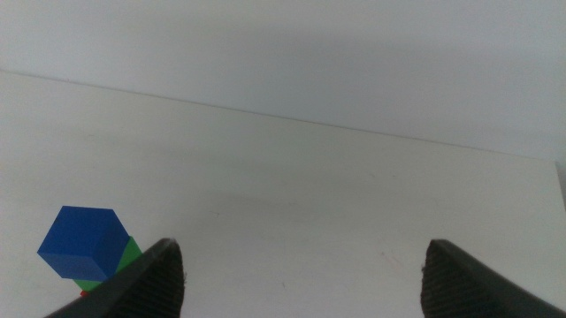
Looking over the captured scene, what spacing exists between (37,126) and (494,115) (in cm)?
73.5

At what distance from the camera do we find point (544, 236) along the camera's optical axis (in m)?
0.51

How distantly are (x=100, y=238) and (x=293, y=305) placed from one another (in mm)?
226

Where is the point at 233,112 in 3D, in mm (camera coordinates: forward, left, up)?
(700, 77, 85)

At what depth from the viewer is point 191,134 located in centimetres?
66.7

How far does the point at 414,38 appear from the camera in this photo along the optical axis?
0.53 metres

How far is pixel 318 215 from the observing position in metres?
0.55

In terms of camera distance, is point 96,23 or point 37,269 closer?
point 37,269

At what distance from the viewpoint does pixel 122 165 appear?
62.6cm

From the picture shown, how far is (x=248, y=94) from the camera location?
672 mm

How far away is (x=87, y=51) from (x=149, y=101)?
0.13 metres

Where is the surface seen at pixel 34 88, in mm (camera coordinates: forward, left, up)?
(769, 466, 139)

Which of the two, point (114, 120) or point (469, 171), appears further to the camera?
point (114, 120)

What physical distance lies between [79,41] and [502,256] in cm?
72.6

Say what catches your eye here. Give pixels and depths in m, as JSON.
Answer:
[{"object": "blue cube", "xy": [82, 243], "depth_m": 0.372}]

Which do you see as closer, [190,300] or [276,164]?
[190,300]

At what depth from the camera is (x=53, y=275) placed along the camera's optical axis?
0.51m

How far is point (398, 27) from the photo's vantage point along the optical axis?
1.706ft
